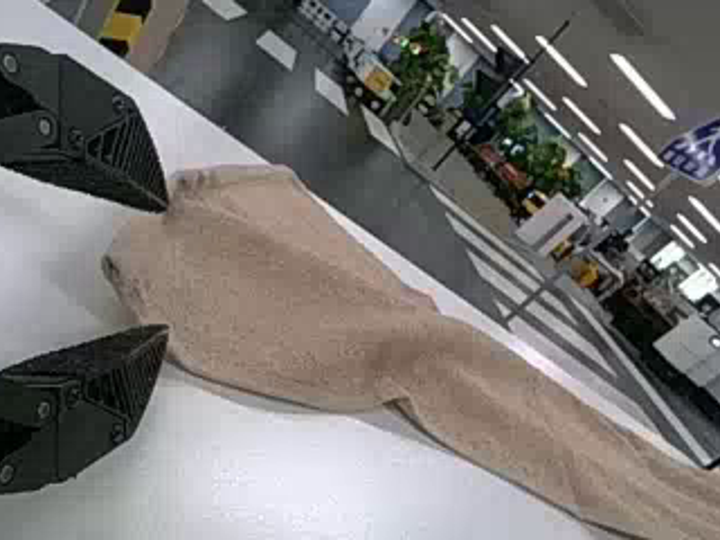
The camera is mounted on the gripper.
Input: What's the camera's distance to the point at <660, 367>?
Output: 7.82 m
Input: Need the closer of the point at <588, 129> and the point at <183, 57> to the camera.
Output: The point at <183, 57>
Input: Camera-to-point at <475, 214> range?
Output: 7.20 m
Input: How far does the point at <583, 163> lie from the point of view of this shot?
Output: 8.98 m
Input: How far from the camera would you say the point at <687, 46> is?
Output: 4.46 m
